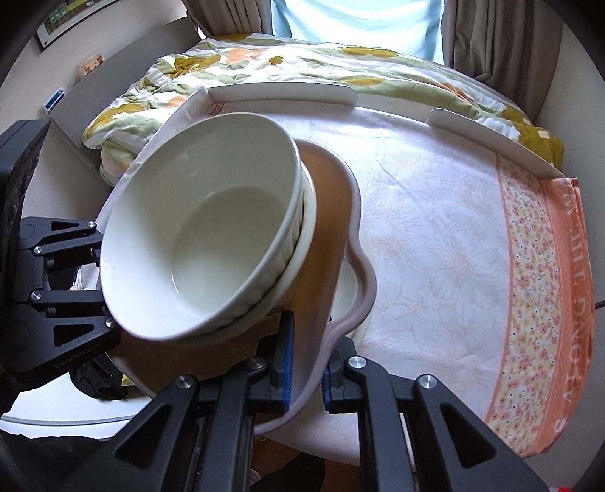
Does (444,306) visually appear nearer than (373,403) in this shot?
No

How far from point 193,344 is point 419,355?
0.16 metres

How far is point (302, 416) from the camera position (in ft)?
0.49

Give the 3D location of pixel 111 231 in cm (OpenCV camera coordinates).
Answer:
(-10.7, -1.5, 9.6)

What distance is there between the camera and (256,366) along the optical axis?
0.07 meters

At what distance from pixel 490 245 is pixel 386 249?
0.12 m

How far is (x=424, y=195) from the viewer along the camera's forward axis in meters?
0.21

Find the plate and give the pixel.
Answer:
(329, 242)

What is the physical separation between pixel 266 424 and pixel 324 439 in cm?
10.9

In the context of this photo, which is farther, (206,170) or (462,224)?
(462,224)

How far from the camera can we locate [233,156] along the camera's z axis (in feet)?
0.40

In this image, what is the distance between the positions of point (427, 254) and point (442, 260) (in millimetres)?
17

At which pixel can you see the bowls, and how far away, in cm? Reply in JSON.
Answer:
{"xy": [200, 242], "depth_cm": 13.5}

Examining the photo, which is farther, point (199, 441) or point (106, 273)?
point (106, 273)

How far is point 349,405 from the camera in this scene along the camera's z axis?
65 mm

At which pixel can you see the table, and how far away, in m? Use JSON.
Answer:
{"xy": [435, 235], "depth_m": 0.195}

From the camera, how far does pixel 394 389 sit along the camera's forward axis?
0.219ft

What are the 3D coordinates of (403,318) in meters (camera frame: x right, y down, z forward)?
(0.081, 0.049, 0.171)

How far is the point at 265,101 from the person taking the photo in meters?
0.30

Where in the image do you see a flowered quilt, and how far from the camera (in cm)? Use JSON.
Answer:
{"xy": [321, 64], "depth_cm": 69.3}

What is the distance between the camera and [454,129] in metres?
0.23
